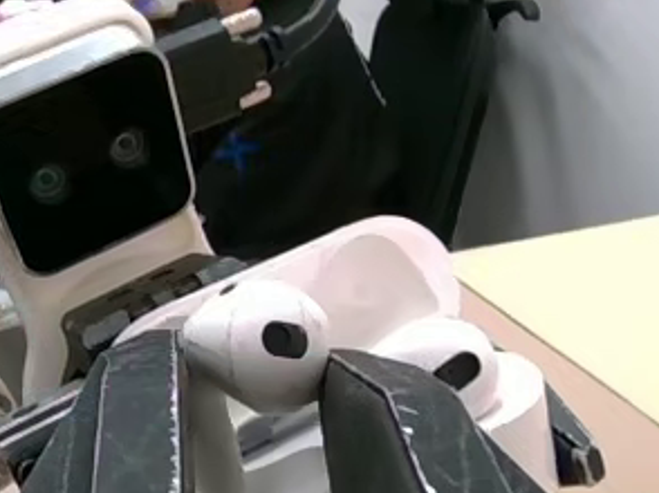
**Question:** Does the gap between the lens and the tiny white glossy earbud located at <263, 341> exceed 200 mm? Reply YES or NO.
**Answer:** NO

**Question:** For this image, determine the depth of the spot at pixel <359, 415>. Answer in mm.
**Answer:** About 85 mm from the camera.

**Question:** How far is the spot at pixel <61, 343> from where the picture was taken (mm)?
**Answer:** It's 188 mm away.

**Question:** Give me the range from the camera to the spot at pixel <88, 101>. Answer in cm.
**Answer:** Around 17.0 cm.

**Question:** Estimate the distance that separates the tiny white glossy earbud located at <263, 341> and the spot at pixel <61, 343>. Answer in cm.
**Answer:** About 10.6 cm apart.

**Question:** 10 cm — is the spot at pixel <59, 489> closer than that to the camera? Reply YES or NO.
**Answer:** YES

